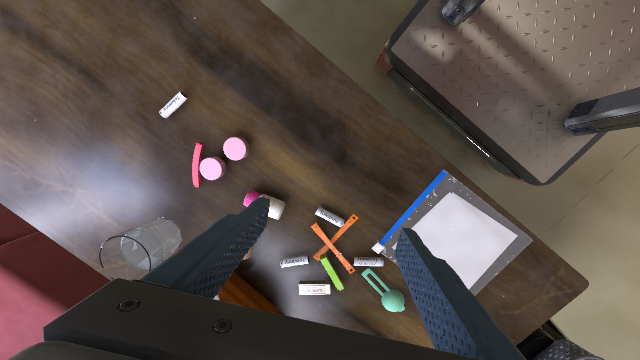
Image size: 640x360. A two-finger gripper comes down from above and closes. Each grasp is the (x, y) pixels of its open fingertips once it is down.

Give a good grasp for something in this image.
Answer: [[167, 93], [182, 115]]

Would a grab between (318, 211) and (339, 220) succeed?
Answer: No

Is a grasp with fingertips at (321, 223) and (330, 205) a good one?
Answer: Yes

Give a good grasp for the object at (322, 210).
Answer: [[323, 225], [334, 206]]

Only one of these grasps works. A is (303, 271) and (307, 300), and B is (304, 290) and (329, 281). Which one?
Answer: A

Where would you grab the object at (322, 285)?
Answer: [[314, 275], [315, 296]]

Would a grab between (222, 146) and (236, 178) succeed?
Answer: No

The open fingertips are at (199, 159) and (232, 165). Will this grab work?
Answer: Yes

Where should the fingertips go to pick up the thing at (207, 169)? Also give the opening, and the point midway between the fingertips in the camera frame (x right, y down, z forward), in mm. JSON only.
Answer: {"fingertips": [[208, 151], [222, 183]], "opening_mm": 57, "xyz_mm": [-171, -20, 429]}

